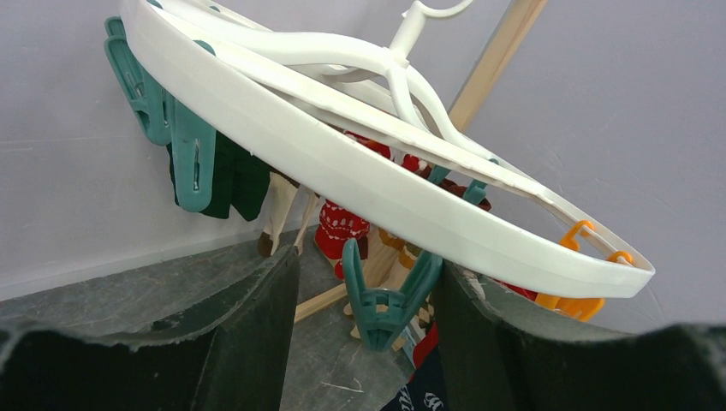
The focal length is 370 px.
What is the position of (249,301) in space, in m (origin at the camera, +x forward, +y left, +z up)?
(0.090, 0.029, -0.023)

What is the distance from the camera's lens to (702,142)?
51.1 centimetres

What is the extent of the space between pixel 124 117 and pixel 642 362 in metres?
0.531

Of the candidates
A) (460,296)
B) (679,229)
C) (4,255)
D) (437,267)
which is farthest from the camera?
(679,229)

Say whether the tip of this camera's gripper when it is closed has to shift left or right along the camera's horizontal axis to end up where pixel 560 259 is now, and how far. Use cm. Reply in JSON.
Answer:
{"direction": "right", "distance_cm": 6.2}

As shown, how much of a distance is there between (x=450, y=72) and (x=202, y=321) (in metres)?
0.725

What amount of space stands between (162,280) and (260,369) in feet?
1.926

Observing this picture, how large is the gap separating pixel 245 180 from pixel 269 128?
0.470 metres

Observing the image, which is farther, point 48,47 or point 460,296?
point 48,47

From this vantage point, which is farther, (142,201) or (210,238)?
(210,238)

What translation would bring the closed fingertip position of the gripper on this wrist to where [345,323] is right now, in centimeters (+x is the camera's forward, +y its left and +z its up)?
(50.5, 4.0, -18.7)

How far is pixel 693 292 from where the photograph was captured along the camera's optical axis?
1.788ft

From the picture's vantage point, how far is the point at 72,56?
36.9 centimetres

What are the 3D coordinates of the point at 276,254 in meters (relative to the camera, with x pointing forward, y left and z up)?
(0.131, 0.033, -0.017)

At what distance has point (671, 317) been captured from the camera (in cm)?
57.2

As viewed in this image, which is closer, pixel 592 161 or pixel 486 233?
pixel 486 233

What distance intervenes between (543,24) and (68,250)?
2.774ft

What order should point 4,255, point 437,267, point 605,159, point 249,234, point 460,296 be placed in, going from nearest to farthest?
point 460,296, point 437,267, point 4,255, point 605,159, point 249,234

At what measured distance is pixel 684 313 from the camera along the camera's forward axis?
1.831 ft

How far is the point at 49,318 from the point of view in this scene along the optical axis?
0.499 m

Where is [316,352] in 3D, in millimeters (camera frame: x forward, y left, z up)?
(600, 85, -237)

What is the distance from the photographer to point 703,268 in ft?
1.745

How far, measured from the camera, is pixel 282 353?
11.9 cm

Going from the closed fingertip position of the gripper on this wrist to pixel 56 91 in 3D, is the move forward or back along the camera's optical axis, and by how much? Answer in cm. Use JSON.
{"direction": "forward", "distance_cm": 23.3}

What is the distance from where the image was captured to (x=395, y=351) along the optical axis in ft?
2.134

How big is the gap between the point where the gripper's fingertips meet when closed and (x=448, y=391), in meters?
0.058

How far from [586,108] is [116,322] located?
806mm
